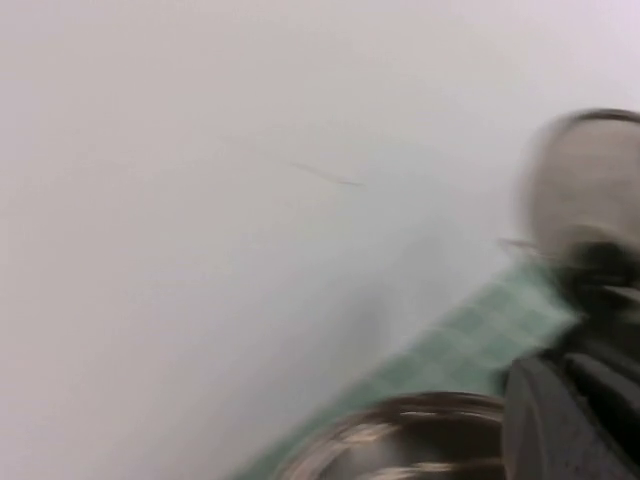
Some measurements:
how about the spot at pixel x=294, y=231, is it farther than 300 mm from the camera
yep
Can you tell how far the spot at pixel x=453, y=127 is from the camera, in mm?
Somewhere near 526 mm.
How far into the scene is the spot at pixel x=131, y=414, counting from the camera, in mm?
The spot at pixel x=131, y=414 sits about 471 mm away.
